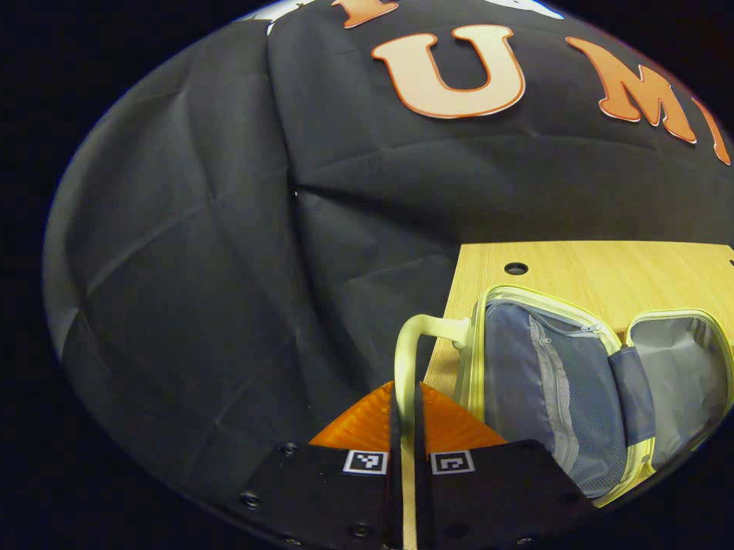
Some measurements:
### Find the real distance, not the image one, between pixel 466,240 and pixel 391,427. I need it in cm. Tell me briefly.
Looks like 63.2 centimetres.

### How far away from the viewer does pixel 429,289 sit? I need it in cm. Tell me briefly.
Roughly 70.4 centimetres from the viewpoint.

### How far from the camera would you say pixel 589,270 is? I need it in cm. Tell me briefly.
About 38.7 centimetres.

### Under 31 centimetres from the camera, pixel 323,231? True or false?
False.

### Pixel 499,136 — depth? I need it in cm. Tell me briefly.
Estimated at 39.4 centimetres.

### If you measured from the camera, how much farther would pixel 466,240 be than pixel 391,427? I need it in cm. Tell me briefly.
I'd say 54.2 centimetres.

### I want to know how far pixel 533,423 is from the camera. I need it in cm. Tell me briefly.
I'd say 15.8 centimetres.

